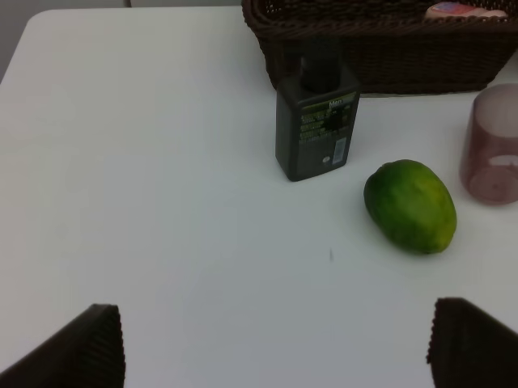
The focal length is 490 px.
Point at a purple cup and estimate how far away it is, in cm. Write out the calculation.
Location: (493, 145)
Opposite edges: (489, 87), (489, 204)
Apparent span = 204 − 87 = 117 px
True span ≈ 8.7 cm
Depth = focal length × true span ÷ apparent span = 490 × 8.7 ÷ 117 = 36.4 cm
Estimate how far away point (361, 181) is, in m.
0.40
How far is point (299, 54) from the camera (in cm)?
40.3
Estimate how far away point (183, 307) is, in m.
0.33
